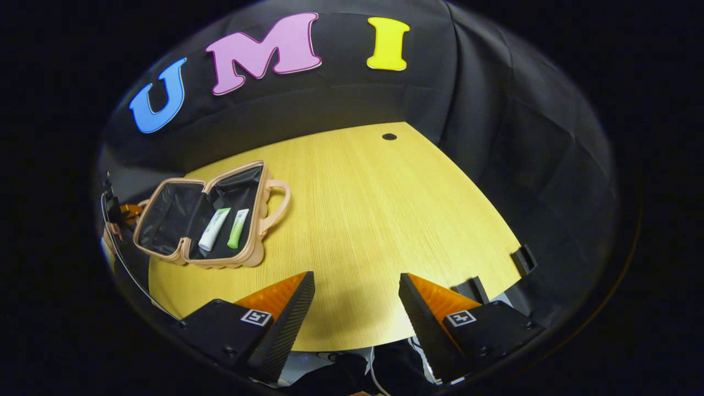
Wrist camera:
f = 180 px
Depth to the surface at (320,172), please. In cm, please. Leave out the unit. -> 50.2
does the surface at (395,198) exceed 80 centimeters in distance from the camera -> No
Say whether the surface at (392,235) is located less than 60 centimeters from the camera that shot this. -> Yes
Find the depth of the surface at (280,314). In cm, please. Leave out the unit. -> 7.7
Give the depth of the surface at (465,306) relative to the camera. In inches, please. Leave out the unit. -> 3.0
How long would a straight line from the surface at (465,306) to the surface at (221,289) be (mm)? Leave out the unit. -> 442
